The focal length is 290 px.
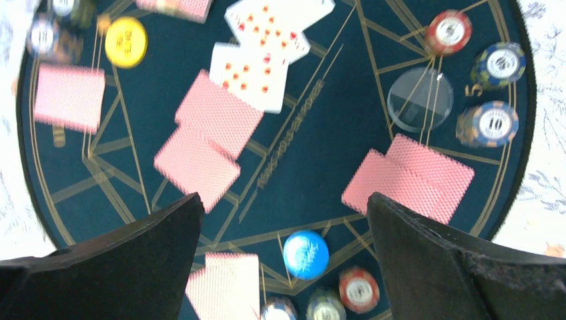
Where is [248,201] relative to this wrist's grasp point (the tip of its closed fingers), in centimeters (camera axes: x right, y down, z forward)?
(-4.1, 2.5, 17.8)

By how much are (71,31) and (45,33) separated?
0.082 ft

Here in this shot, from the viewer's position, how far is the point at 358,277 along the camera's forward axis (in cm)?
30.0

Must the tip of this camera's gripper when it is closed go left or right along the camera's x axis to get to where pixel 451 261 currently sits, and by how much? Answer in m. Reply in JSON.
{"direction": "right", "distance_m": 0.043}

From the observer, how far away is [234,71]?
32.3cm

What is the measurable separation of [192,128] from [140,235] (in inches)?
10.13

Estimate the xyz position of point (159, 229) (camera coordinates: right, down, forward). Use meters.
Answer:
(-0.044, 0.023, 0.100)

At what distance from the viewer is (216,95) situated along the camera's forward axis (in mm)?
326

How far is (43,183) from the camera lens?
358 millimetres

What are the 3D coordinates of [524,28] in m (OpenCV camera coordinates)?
(0.240, -0.136, 0.288)

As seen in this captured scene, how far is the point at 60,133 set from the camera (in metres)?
0.353

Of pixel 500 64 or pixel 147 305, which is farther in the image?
pixel 500 64

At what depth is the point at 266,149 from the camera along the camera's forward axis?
322 mm

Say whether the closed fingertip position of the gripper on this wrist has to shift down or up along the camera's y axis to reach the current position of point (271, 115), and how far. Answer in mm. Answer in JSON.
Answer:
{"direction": "up", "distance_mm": 72}

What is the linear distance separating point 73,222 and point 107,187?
0.065 metres

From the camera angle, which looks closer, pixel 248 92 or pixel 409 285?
pixel 409 285

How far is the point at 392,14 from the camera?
302 millimetres

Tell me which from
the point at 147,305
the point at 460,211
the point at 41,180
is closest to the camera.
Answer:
the point at 147,305

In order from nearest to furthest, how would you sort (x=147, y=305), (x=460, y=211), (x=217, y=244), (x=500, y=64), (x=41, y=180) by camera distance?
(x=147, y=305), (x=500, y=64), (x=460, y=211), (x=217, y=244), (x=41, y=180)

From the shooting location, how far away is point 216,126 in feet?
1.075

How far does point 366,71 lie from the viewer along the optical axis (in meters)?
0.307

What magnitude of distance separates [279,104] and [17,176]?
13.84 inches

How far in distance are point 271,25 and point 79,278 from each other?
1.025ft

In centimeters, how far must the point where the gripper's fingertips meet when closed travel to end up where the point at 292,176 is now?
17.1

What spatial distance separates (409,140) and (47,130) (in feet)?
1.414

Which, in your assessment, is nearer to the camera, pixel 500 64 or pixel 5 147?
pixel 500 64

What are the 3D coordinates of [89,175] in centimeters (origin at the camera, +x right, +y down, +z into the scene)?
(-24.1, 1.5, 35.0)
